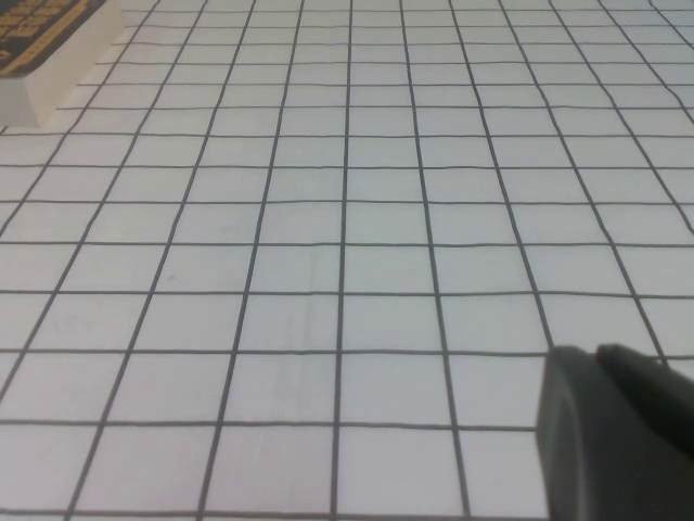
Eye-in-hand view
[request] The point at 458,506 closer than 34 cm to the lens?
[reply] Yes
[request] What depth would a depth sensor at the camera report for the point at 370,263?
[reply] 34.0 cm, roughly.
[request] Is the camera closer to the point at 315,279 than to the point at 492,375?
[reply] No
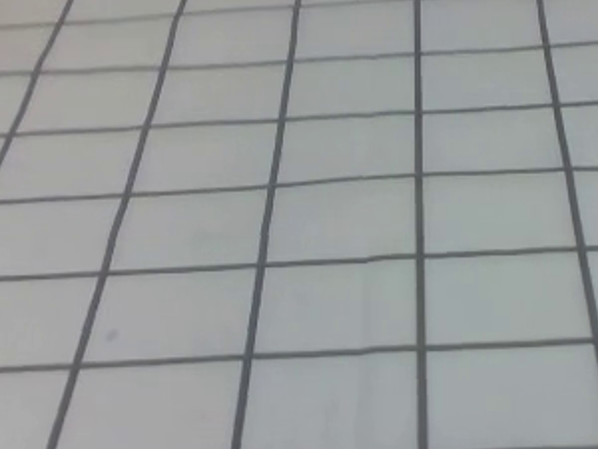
[request] The point at 180,84 closer than 76 cm to the lens?
[reply] Yes
[request] What depth would a depth sensor at the camera report for the point at 583,150?
[reply] 38.1 cm, roughly.
[request] Is the camera closer to the point at 367,60 than to the point at 244,250?
[reply] No
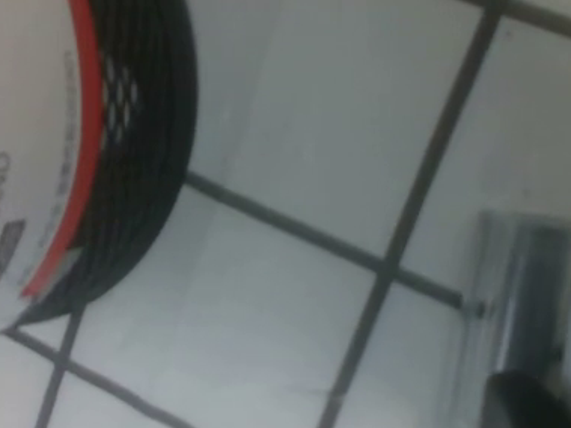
[request] The point at 145,169 closer than 7 cm to the lens?
[reply] No
[request] What depth would a depth sensor at the camera report for the point at 225,51?
[reply] 14.9 cm, roughly.
[request] Is the camera closer to the point at 208,395 than to the point at 68,256?
[reply] No
